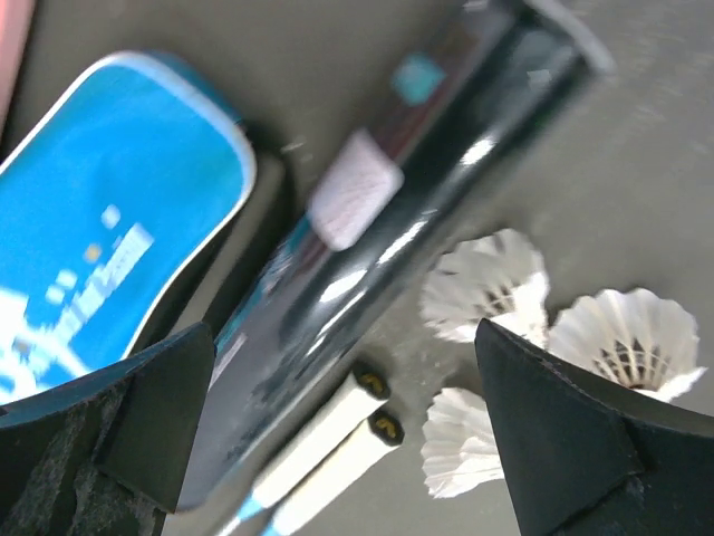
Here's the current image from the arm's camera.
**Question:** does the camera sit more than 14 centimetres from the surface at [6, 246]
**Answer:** yes

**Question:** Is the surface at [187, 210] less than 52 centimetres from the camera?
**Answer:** yes

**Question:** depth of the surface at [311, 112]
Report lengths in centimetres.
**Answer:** around 23.7 centimetres

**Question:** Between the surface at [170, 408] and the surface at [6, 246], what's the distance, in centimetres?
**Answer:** around 26.0 centimetres

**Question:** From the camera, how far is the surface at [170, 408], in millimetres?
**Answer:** around 113 millimetres

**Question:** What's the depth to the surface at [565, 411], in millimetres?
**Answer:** around 90 millimetres

